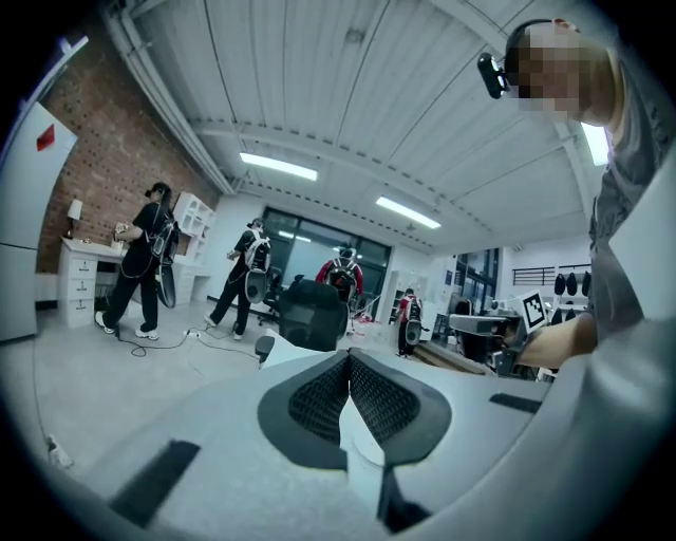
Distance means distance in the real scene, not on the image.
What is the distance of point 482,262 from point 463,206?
4.952 meters

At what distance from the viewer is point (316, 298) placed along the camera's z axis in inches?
45.72

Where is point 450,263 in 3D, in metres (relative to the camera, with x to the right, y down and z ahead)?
(3.473, -0.232, 4.668)

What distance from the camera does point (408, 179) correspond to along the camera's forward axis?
212.0 centimetres

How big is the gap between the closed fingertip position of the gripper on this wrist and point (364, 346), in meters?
3.433

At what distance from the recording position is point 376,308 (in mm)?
4233

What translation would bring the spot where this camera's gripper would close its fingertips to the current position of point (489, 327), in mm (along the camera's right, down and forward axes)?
(227, 38, 88)

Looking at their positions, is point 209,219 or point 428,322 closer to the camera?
point 209,219

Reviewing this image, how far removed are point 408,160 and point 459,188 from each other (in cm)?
93.6

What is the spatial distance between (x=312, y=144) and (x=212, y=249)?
3.151m

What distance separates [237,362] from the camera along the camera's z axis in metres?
1.386

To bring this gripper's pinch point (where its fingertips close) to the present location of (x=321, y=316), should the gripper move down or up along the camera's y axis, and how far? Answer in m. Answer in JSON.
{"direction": "down", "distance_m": 0.290}

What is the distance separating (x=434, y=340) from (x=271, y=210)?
568.1cm

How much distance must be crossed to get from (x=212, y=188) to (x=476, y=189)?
5.032m

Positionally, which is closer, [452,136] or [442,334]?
[452,136]

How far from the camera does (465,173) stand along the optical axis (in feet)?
5.403

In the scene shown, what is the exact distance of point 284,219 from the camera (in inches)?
151.83

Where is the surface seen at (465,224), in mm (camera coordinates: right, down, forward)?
(2195, -840, 2437)

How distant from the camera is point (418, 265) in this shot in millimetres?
4364

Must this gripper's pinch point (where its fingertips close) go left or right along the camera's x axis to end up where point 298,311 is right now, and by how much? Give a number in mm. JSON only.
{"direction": "left", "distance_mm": 337}

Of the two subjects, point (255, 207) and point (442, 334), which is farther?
point (442, 334)

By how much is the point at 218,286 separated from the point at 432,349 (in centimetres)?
515.2

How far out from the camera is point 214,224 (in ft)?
10.194

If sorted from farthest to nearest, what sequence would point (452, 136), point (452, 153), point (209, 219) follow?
point (209, 219) → point (452, 153) → point (452, 136)

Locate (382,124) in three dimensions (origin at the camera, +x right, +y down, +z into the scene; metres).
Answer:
(0.434, -1.648, 1.394)

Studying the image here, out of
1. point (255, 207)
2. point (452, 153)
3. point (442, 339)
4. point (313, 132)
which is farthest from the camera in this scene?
point (442, 339)

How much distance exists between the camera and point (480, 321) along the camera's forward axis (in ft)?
0.686
